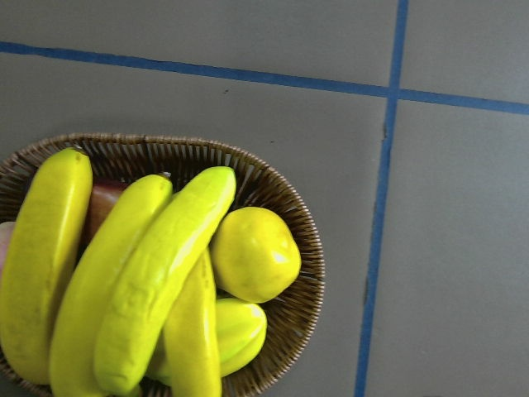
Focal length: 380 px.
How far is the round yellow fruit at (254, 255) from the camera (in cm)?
30.5
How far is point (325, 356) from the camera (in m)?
0.367
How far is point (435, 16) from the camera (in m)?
0.367
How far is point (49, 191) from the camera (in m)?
0.269
